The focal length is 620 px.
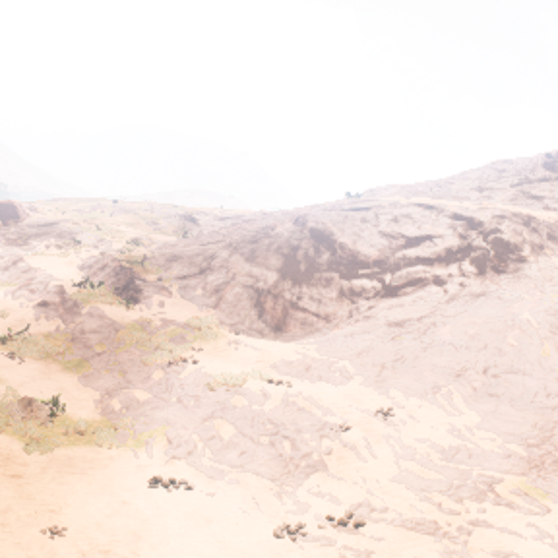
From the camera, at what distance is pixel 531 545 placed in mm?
10825

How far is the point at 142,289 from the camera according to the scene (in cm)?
2591

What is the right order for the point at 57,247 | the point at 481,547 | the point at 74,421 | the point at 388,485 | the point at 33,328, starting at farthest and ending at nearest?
1. the point at 57,247
2. the point at 33,328
3. the point at 74,421
4. the point at 388,485
5. the point at 481,547

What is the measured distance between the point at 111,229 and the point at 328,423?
29.2m

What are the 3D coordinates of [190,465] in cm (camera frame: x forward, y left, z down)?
(1340, 191, 369)

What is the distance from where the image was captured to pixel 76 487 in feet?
37.4

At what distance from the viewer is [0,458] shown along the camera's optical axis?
11.6 metres

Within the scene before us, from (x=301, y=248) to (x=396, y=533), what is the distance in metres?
17.5

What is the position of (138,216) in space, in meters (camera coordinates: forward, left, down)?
(47.87, 11.19, -5.01)

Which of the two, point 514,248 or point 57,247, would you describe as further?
point 57,247

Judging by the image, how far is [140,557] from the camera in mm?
9330

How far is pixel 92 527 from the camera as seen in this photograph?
9924 mm

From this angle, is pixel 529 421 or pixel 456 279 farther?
pixel 456 279

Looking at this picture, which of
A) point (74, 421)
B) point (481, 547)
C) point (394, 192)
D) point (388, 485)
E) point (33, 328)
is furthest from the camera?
point (394, 192)

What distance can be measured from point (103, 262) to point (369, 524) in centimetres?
1978

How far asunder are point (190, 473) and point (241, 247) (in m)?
16.6

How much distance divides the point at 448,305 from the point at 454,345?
3.24 m

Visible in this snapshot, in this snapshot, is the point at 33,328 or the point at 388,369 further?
the point at 33,328

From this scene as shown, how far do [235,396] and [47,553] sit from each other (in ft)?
24.6

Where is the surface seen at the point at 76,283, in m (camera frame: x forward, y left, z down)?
(24.52, 8.24, 0.18)

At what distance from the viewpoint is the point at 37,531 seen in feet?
30.5

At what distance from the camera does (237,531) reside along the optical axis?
35.2 feet

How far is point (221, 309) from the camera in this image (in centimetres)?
2546
